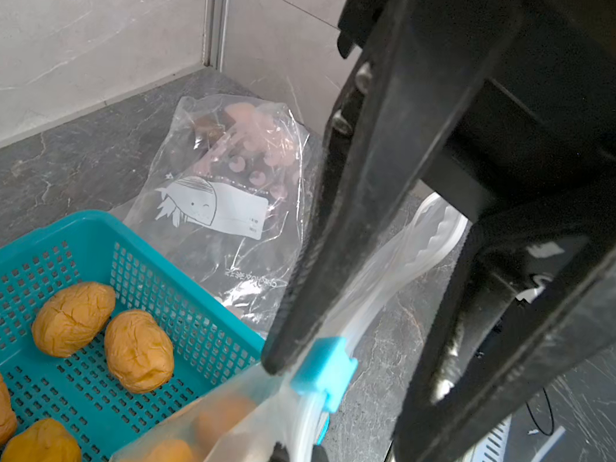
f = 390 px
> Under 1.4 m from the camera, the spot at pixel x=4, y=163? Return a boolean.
True
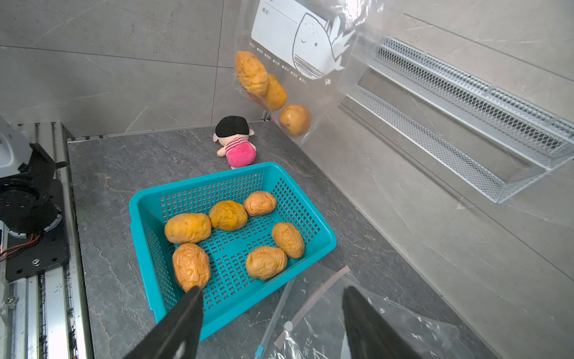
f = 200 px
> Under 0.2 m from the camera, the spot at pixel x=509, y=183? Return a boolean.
False
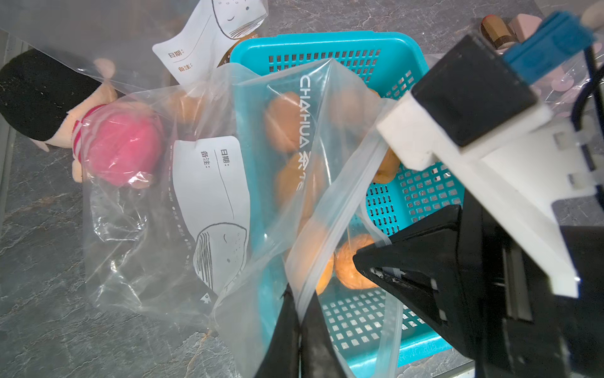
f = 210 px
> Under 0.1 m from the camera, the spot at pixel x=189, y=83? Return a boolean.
False
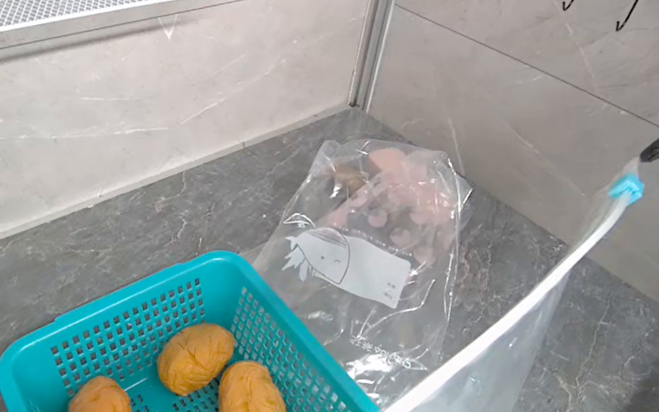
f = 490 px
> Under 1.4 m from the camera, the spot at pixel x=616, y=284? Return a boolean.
True
